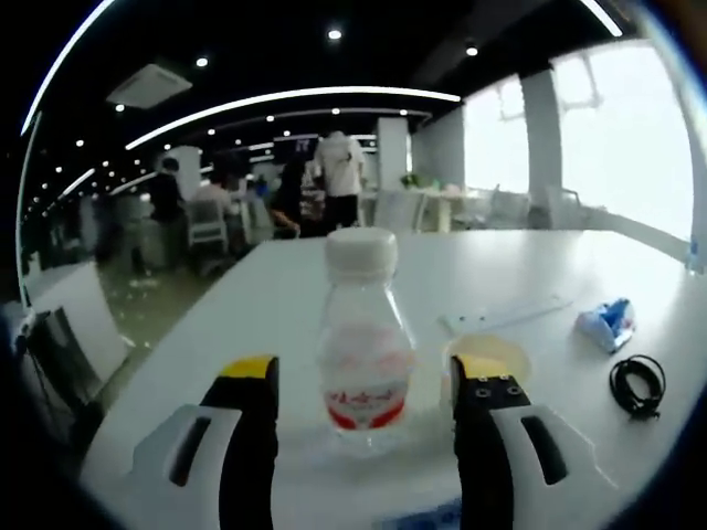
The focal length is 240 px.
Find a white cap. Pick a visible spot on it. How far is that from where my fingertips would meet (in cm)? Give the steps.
Where the fingertips would meet: at (358, 349), depth ≈ 12.4 cm
White cap: at (361, 254), depth ≈ 8.8 cm
Forward = object depth − fingertip depth = 8.8 − 12.4 = -3.6 cm
Right of the fingertips ≈ 0.2 cm
Down from the fingertips ≈ -5.2 cm
Distance = √(forward² + right² + down²) = √((-3.6)² + 0.2² + (-5.2)²) = 6.3 cm
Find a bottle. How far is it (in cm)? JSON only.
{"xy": [367, 339], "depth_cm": 9.1}
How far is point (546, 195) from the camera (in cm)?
99.4
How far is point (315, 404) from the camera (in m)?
0.19
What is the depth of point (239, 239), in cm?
272.7
